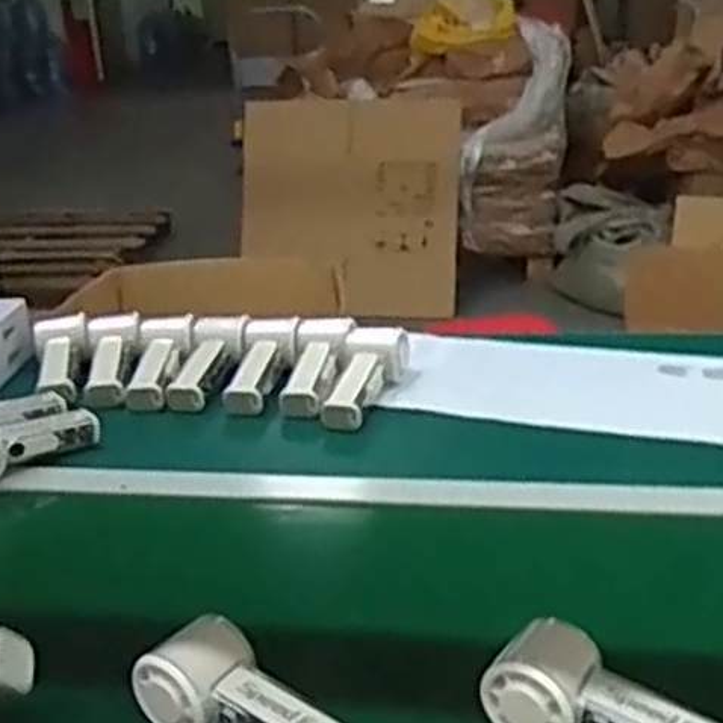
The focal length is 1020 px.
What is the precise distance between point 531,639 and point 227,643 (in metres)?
0.190

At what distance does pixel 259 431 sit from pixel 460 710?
43.9cm

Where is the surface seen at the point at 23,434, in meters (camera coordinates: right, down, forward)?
(-0.316, 0.069, 0.945)

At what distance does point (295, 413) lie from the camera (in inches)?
40.35

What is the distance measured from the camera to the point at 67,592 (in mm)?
938

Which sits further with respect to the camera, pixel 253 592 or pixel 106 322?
pixel 106 322

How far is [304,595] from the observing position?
2.976 feet

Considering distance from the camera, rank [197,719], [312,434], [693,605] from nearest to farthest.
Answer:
[197,719] < [693,605] < [312,434]

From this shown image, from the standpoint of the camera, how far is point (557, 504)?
88.8 cm

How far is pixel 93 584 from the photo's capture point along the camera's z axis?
0.923 meters

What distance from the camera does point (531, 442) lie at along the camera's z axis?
99.0 centimetres

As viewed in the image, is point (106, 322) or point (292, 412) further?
point (106, 322)

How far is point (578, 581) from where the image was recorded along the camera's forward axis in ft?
2.903

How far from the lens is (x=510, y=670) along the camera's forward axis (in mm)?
605

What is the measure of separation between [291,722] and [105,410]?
1.724 feet

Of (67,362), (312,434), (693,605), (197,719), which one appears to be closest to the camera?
(197,719)

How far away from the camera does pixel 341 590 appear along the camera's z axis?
903mm

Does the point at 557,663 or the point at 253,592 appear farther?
the point at 253,592

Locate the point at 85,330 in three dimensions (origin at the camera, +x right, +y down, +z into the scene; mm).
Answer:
(-311, -35, 1143)

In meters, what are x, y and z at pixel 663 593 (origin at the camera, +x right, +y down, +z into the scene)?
(0.256, 0.197, 0.875)

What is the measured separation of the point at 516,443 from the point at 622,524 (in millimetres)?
147

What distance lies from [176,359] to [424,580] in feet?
1.238

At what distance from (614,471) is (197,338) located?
1.535 ft
